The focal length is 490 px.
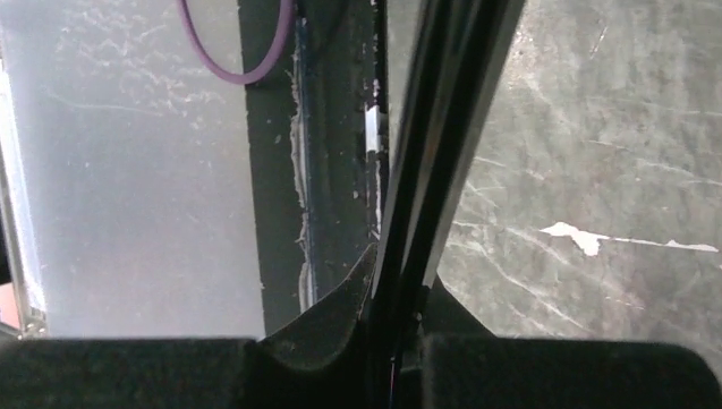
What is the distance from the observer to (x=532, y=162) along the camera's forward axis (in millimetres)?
270

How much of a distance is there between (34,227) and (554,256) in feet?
2.02

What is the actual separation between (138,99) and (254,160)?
0.15 m

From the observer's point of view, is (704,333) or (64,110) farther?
(64,110)

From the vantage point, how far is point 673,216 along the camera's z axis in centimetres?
23.2

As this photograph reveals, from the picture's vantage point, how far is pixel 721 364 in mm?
232

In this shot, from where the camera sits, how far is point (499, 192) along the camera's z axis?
285mm

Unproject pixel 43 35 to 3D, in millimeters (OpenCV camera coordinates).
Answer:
(-325, -175, 540)

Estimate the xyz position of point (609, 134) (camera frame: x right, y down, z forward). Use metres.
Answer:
(0.130, -0.037, 0.243)

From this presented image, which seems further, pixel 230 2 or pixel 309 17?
pixel 230 2

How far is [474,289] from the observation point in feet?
1.01

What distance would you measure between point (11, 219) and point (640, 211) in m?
0.72

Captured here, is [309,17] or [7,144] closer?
[309,17]

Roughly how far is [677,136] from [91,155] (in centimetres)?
52.6

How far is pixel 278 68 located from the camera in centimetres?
36.0

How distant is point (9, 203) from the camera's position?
2.159 ft

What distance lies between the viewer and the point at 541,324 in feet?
0.94
